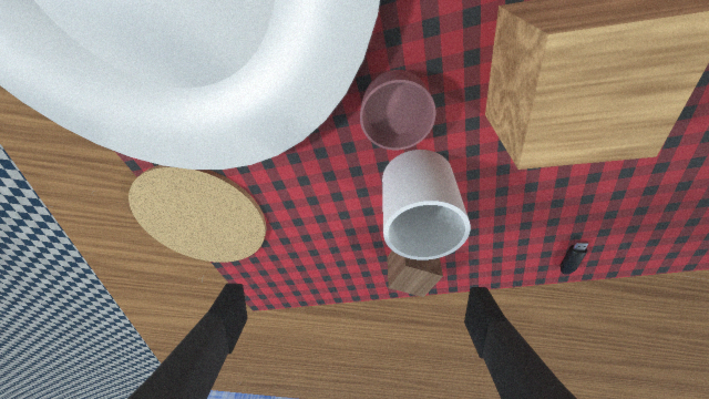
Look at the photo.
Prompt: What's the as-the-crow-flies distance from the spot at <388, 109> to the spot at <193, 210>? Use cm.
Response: 15.3 cm

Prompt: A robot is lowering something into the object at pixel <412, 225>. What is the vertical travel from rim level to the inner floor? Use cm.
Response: 4.4 cm

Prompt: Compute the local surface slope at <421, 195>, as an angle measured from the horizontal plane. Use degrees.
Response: 89°

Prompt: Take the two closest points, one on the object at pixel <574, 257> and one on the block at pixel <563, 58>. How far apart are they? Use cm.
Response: 10.7 cm

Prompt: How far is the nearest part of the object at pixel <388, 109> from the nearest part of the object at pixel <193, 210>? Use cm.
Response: 9.7 cm

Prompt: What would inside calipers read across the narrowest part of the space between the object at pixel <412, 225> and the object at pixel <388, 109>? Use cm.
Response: 1.3 cm

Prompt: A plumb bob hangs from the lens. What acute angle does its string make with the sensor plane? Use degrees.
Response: 49°

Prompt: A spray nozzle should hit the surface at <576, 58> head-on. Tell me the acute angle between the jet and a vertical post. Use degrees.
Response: 0°

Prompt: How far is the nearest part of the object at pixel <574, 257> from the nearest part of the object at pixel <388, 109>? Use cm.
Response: 15.0 cm

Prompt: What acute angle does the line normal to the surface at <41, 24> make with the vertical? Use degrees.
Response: 22°

